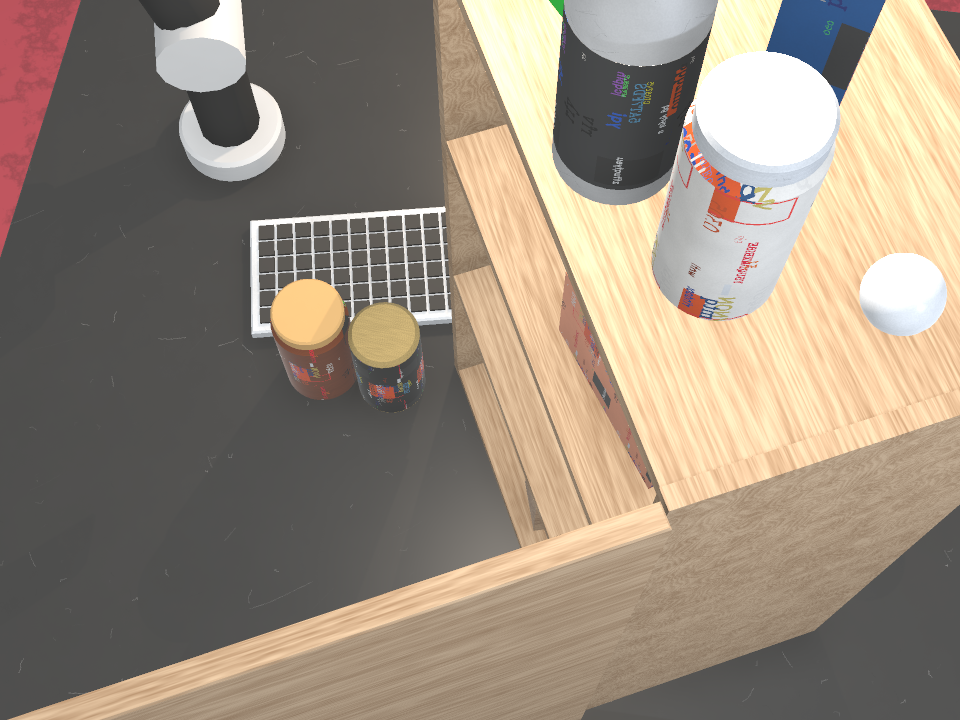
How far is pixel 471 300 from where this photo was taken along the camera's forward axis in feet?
3.569

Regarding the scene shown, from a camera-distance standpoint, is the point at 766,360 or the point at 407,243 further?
the point at 407,243

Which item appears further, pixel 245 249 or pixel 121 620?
pixel 245 249

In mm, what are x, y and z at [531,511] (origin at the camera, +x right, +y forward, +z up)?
(48, 1213, -142)

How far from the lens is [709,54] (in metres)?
0.683

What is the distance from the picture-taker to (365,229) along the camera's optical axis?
1.345m

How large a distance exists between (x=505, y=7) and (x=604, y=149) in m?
0.137

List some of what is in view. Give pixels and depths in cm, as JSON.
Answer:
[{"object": "can", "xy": [387, 356], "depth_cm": 117.5}, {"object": "jar", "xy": [743, 183], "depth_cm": 50.8}]

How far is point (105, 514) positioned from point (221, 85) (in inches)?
16.77

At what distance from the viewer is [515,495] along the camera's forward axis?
1237 mm

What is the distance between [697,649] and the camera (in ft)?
3.433

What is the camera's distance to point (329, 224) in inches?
53.20

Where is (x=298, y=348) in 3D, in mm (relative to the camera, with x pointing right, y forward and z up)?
(-164, 1175, 10)

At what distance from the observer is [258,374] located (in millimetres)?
1300

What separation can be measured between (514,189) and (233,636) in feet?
1.785

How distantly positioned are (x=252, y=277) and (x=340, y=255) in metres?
0.092

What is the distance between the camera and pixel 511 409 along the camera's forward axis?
1049 mm
